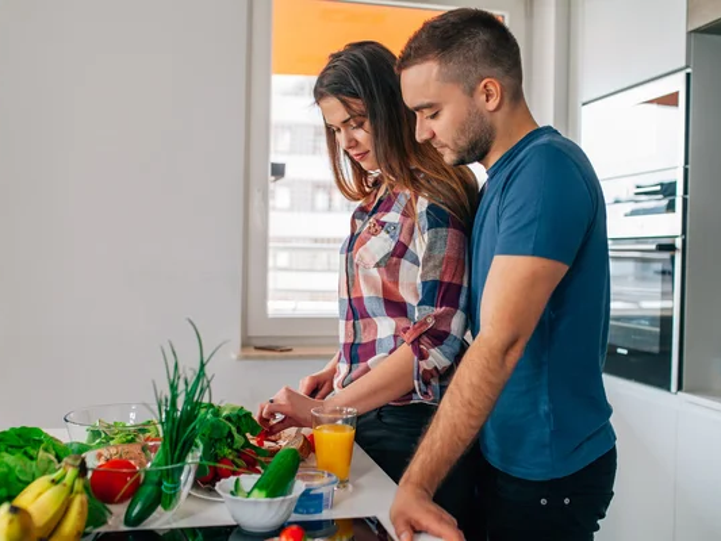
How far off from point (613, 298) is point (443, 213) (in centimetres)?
150

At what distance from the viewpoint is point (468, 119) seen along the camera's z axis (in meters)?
1.40

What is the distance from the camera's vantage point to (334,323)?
315 cm

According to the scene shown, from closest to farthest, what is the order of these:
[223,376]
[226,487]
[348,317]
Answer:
1. [226,487]
2. [348,317]
3. [223,376]

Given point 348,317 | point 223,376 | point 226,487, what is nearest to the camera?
point 226,487

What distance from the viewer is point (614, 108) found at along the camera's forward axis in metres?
2.74

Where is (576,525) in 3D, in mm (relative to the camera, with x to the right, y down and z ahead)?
(377, 444, 1350)

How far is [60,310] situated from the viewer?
2730 mm

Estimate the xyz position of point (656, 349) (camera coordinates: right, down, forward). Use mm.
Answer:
(942, 252, 2468)

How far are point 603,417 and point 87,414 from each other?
906 mm

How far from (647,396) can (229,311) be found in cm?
148

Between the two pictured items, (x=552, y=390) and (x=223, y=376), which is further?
(x=223, y=376)

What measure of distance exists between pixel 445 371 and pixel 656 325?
1266 millimetres

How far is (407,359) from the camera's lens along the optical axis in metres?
1.46

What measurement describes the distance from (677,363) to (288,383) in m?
1.36

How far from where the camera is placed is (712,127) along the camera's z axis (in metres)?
2.35

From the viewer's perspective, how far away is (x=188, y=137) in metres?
2.82

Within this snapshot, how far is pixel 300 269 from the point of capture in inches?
123

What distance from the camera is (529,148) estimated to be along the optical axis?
131 cm

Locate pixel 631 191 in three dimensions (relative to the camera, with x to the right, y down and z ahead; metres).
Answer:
(0.91, -0.27, 2.62)

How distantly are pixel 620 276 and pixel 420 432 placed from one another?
1.45m

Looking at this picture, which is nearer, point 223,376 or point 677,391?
point 677,391

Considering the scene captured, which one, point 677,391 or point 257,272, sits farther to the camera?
point 257,272
